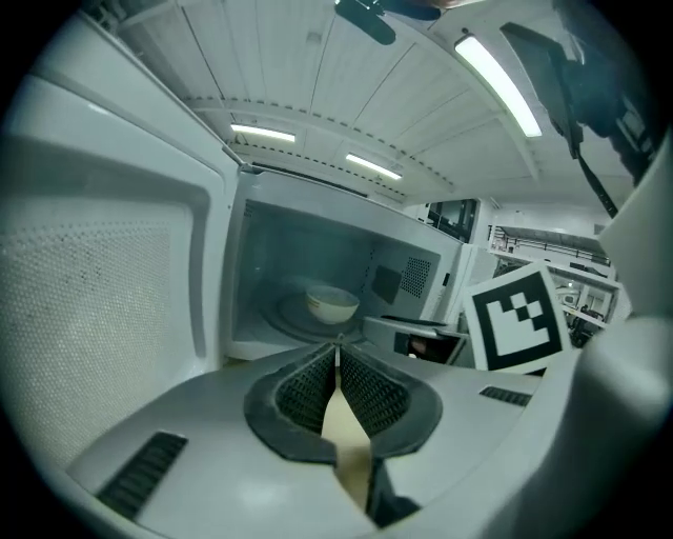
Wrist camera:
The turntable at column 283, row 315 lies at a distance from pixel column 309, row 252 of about 8 inches.
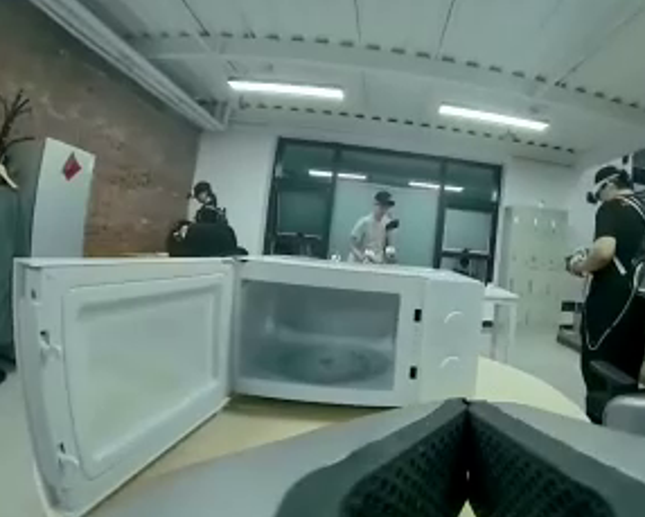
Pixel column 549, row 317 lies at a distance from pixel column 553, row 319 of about 3 inches.
